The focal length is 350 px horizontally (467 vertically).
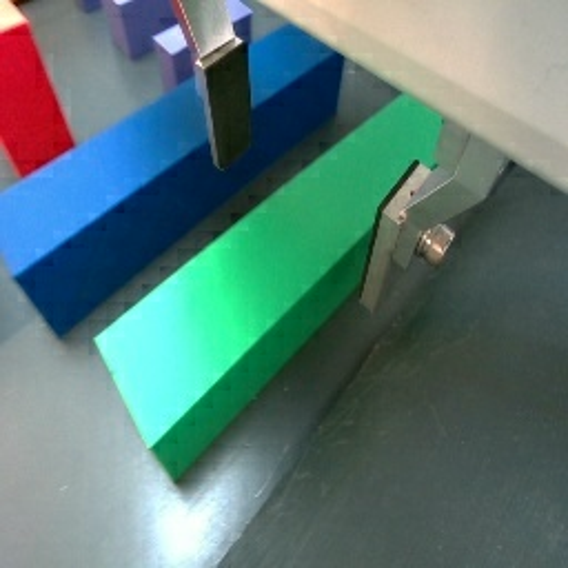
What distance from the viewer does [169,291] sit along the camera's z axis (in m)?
0.13

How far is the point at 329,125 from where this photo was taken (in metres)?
0.24

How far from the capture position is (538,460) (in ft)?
0.28

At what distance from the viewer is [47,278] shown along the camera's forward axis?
0.459ft

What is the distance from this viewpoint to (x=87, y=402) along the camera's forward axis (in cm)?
14.7

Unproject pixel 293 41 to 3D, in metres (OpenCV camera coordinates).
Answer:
(0.010, -0.111, 0.210)

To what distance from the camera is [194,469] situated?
5.42 inches

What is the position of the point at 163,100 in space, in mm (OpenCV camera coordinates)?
(-60, -71, 179)

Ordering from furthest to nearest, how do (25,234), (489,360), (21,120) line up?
(21,120)
(25,234)
(489,360)

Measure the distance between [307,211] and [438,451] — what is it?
85 millimetres

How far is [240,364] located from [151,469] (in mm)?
52

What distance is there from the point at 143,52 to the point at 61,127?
10.8cm

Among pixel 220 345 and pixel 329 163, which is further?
pixel 329 163

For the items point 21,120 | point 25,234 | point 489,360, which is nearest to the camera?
point 489,360

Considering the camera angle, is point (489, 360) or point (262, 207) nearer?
point (489, 360)

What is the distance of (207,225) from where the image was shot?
19.3 centimetres

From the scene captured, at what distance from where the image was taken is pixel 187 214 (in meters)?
0.18

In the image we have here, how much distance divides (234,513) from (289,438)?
0.101 feet

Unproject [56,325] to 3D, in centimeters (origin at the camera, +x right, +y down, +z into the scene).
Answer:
(-9.9, 1.4, 15.4)

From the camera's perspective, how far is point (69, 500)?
13.1cm

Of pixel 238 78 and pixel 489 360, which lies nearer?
pixel 489 360

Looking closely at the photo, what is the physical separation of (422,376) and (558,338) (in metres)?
0.04

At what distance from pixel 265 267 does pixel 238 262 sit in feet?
0.04
